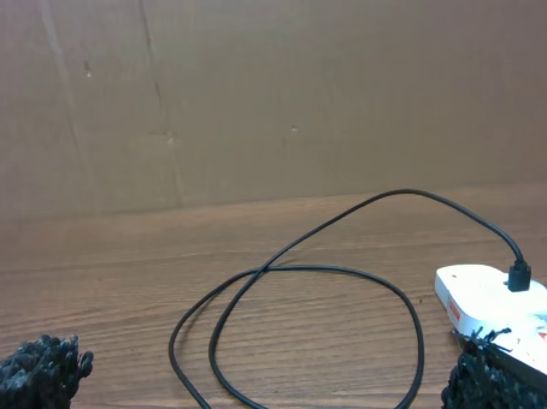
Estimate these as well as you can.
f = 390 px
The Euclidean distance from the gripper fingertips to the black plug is 27.3 cm.
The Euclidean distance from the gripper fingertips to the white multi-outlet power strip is 25.5 cm.
